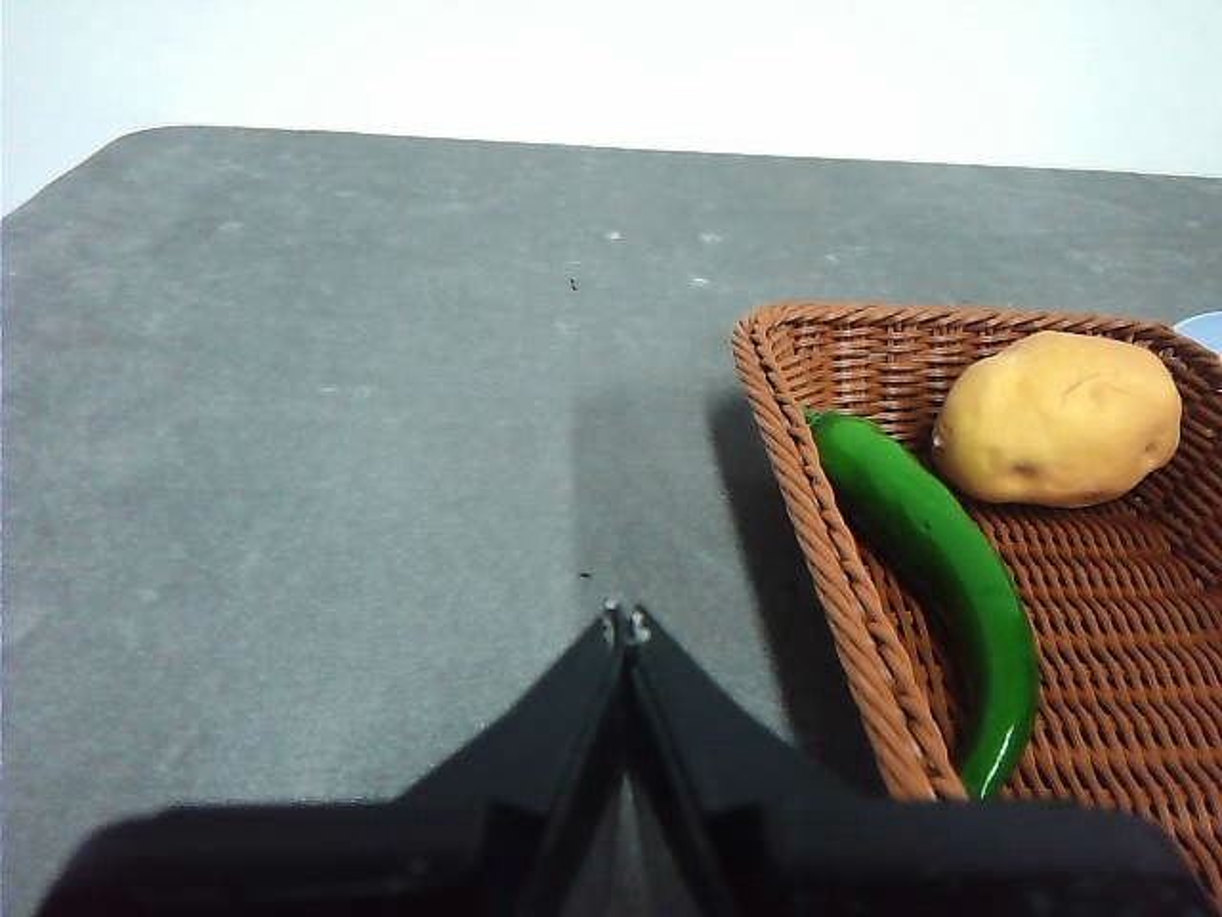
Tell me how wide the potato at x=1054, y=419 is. 8.5cm
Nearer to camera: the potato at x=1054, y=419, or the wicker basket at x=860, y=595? the wicker basket
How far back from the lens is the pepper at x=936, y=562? 27.6cm
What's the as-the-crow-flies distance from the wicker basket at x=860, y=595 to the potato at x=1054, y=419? 13.1cm
